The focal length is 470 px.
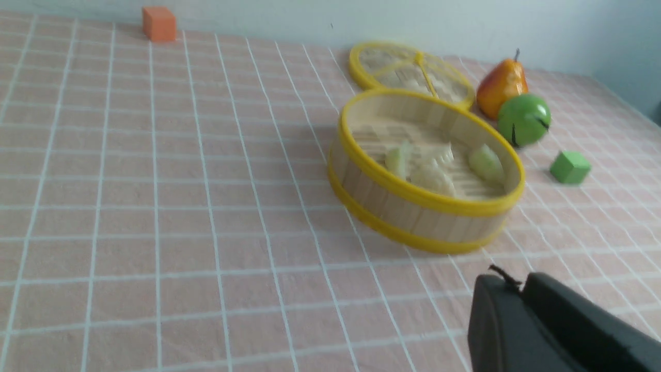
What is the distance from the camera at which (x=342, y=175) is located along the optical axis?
1.704ft

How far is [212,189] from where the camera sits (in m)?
0.490

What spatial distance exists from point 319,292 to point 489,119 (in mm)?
459

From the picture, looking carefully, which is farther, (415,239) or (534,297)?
(415,239)

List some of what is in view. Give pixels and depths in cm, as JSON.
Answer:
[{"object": "steamer", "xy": [412, 216], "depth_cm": 46.6}]

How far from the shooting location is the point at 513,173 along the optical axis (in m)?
0.544

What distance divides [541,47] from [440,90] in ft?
1.208

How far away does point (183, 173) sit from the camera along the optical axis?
1.633ft

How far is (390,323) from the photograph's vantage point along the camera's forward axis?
421mm

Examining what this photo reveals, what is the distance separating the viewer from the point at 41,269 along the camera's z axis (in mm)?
363

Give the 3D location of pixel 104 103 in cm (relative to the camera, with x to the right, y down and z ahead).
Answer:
(-27.1, -10.5, 55.5)

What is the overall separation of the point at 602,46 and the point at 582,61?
0.050 meters

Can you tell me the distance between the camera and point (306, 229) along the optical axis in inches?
19.09

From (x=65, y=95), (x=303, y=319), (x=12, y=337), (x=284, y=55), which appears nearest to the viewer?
(x=12, y=337)

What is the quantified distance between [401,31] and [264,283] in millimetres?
611

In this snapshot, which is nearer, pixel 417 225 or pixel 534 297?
pixel 534 297

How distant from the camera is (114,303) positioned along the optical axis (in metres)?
0.359

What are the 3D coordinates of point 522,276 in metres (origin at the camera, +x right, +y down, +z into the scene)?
(0.210, 0.094, 0.521)
